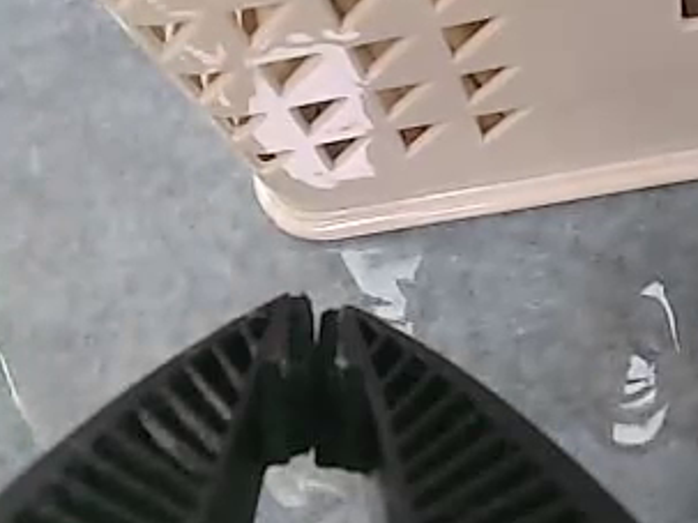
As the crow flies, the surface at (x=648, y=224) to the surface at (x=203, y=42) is 10.2 cm.
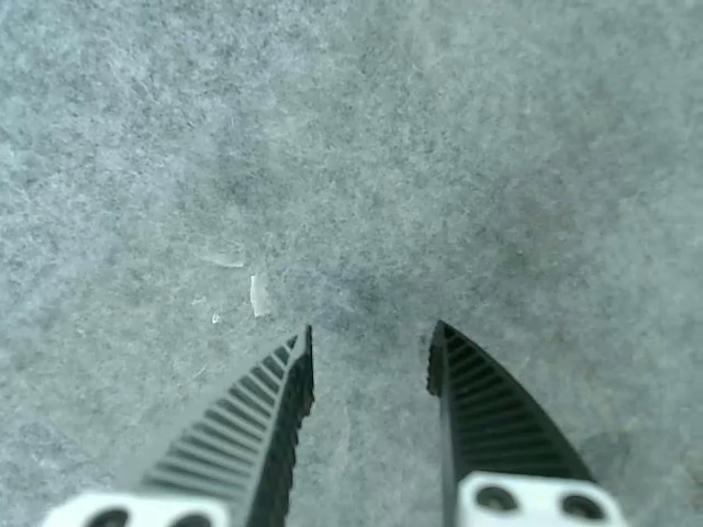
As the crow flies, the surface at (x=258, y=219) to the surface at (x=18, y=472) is 10.9 cm.
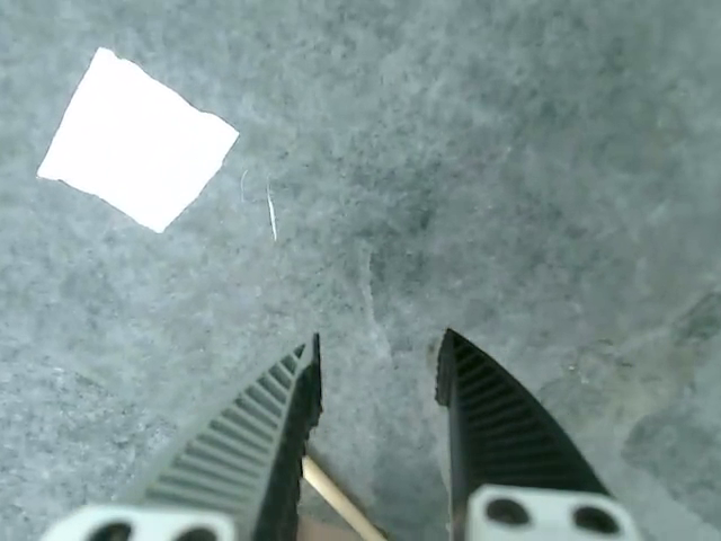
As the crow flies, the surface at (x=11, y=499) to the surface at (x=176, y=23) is 16.8 cm.
